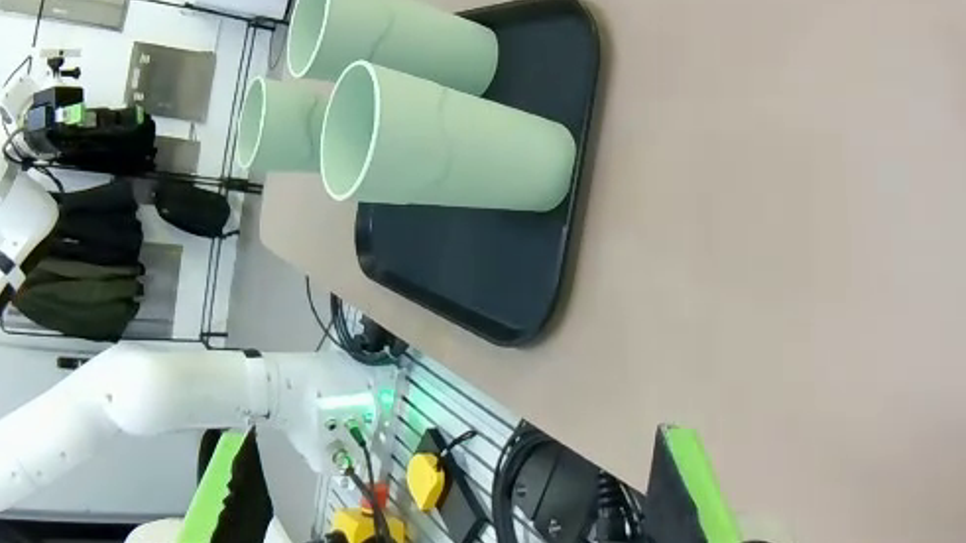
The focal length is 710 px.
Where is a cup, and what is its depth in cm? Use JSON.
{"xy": [347, 18], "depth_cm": 49.8}
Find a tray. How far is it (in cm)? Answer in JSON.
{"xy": [486, 272], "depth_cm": 56.7}
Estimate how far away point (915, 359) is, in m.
0.268
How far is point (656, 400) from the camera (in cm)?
40.2
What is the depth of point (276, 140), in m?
0.606
